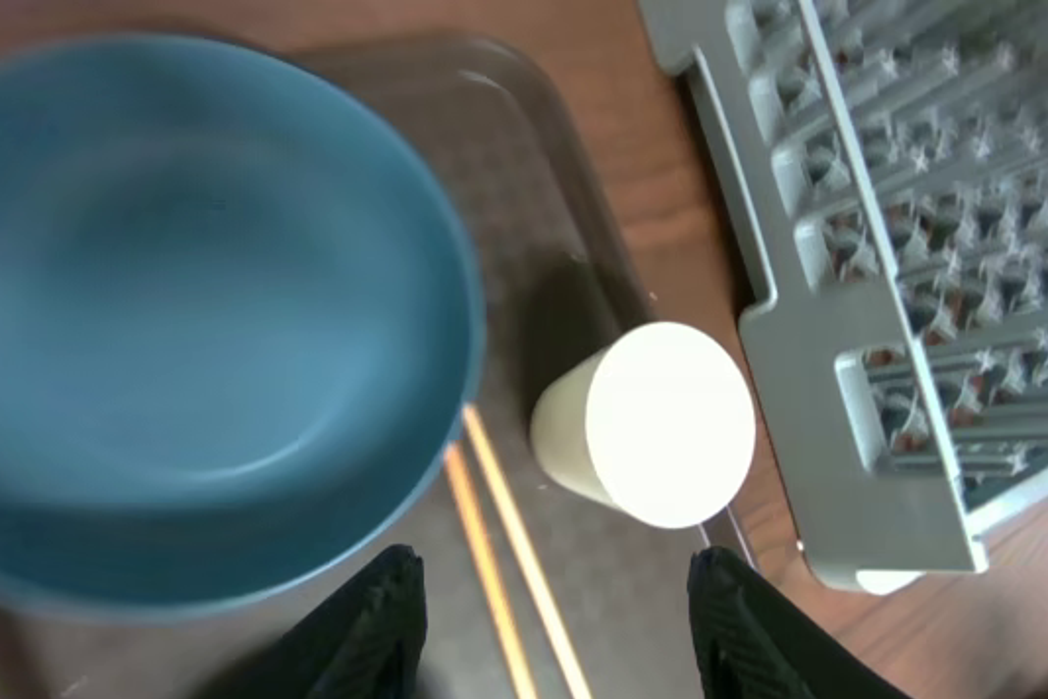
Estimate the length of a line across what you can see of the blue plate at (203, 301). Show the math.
Physical size ≈ 20.3 cm
Edges: (202, 40), (202, 609)
Size in the image = 609 - 40 = 569 px
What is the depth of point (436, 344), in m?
0.263
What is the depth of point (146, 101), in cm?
24.2
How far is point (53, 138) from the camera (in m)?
0.232
